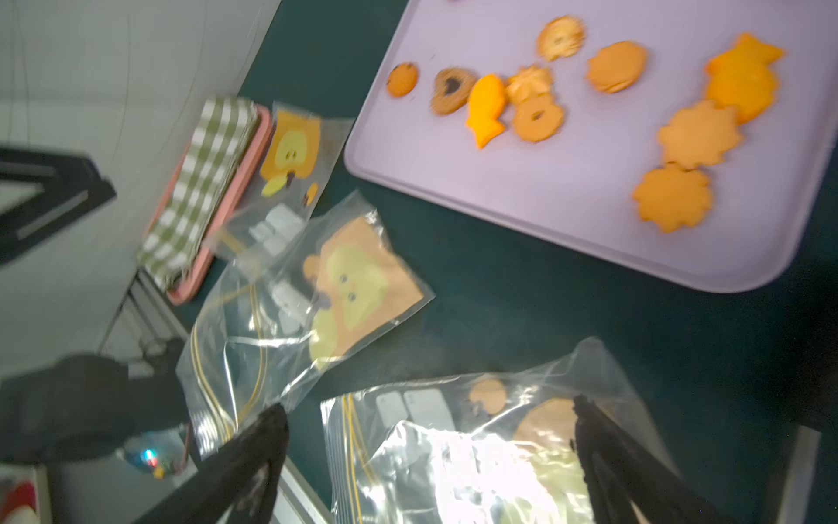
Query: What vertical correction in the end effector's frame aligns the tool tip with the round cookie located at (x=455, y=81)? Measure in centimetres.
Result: For the arm to point straight at the round cookie located at (x=455, y=81), its up/down shift in gripper coordinates is 10.3 centimetres up.
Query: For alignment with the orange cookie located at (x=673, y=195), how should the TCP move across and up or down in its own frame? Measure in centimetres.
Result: The gripper should go 16.2 centimetres right and 3.3 centimetres up.
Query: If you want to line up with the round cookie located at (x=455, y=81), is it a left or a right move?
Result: Right, no doubt.
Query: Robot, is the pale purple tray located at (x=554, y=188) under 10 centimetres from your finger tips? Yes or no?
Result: No
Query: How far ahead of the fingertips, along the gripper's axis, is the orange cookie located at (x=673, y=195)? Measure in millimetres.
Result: Roughly 132 millimetres ahead of the tips.
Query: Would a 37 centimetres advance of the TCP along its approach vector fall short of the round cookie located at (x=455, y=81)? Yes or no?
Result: No
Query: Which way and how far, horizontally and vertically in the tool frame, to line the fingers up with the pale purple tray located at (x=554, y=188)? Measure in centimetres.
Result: Move 10.2 centimetres right and 2.5 centimetres up.
